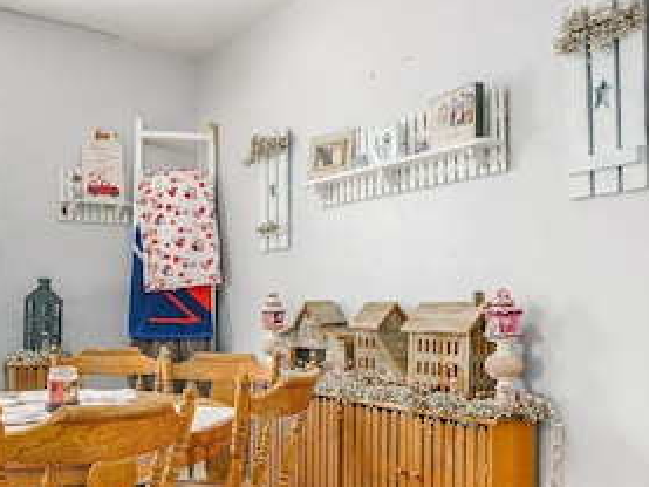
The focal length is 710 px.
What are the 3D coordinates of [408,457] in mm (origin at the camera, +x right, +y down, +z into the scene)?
(315, 813, 2618)

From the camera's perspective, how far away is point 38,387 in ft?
12.3

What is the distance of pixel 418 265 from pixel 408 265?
0.06 meters

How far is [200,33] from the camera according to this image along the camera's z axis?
4.43 meters

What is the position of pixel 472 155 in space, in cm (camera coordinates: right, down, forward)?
(57, -33, 289)

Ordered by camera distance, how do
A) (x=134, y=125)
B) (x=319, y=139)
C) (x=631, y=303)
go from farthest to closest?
1. (x=134, y=125)
2. (x=319, y=139)
3. (x=631, y=303)

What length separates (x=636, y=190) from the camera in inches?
93.3

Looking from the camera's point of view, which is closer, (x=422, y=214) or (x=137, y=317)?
(x=422, y=214)

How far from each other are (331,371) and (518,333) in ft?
3.13

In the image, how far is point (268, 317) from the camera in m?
3.52

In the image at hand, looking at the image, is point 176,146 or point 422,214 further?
point 176,146

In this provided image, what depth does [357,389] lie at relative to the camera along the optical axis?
2.89 metres

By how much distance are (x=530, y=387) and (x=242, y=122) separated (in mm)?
2480

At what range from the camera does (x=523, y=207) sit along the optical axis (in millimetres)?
2707

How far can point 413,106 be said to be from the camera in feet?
10.5

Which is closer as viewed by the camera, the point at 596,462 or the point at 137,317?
the point at 596,462

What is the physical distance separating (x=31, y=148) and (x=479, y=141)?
2628 millimetres

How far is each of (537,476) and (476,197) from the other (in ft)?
3.58

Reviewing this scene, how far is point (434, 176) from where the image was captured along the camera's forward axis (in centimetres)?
306

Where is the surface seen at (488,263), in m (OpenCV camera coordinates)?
(0.63, 0.09, 2.81)

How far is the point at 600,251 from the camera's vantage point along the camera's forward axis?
2448 millimetres

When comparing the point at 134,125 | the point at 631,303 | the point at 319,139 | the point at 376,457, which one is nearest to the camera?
the point at 631,303

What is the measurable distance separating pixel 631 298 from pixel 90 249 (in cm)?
306
